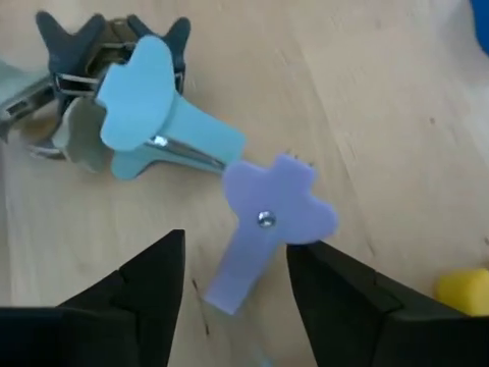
(1) For the tool to point directly at the purple remover at pixel (268,229), does it move up or down in the camera picture?
Solution: up
(2) What distance is the purple remover at pixel (268,229) from the camera at? Round it.
Solution: about 9 centimeters
